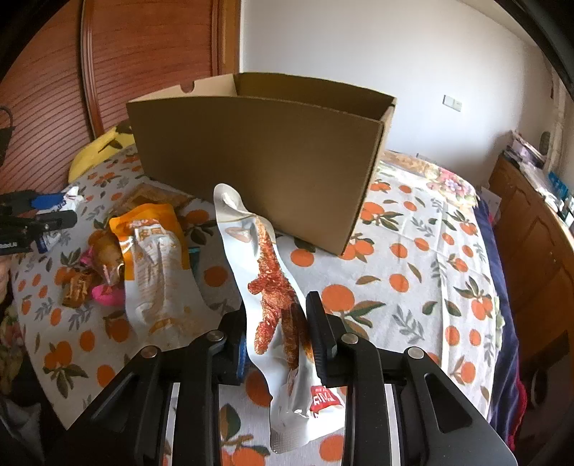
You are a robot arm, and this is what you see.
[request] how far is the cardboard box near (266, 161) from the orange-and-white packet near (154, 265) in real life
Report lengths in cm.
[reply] The orange-and-white packet near (154, 265) and the cardboard box near (266, 161) sit about 11.5 cm from each other.
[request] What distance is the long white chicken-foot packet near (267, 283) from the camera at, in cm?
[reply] Looking through the camera, the long white chicken-foot packet near (267, 283) is about 10.2 cm away.
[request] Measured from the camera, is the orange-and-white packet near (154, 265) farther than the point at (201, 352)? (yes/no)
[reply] yes
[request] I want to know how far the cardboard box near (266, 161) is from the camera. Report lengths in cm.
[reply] Along the camera's viewing axis, the cardboard box near (266, 161) is 16.4 cm out.
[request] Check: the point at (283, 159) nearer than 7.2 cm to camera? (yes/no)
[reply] no
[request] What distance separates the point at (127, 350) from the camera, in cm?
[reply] The depth of the point at (127, 350) is 12.0 cm.
